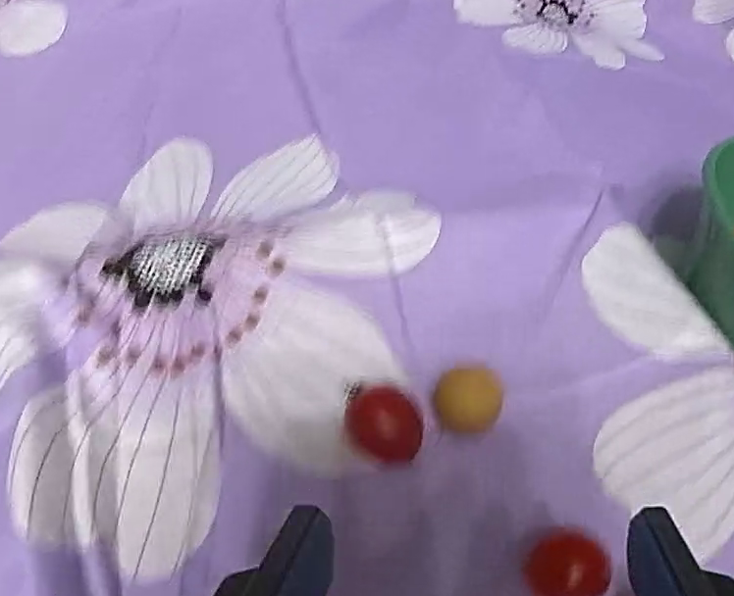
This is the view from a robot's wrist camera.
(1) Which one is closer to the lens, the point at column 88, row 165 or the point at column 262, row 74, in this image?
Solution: In the comparison between the point at column 88, row 165 and the point at column 262, row 74, the closer to the camera is the point at column 88, row 165.
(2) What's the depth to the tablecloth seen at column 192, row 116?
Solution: The image puts the tablecloth seen at column 192, row 116 at a depth of 37.1 centimetres.
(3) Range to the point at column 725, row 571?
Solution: The distance from the camera to the point at column 725, row 571 is 18.0 centimetres.
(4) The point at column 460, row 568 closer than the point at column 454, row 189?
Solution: Yes
